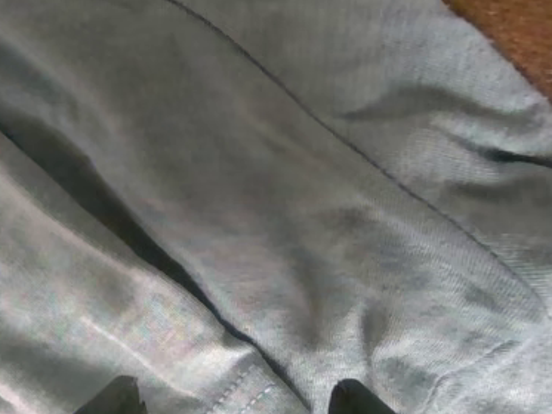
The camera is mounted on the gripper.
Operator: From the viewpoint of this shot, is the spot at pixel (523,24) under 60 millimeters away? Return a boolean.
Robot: False
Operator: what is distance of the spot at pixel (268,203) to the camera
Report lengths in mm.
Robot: Roughly 108 millimeters.
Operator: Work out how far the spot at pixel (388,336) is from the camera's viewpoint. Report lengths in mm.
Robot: I'd estimate 111 millimeters.
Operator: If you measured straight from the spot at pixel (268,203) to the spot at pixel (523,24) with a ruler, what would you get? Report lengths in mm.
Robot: approx 60 millimeters
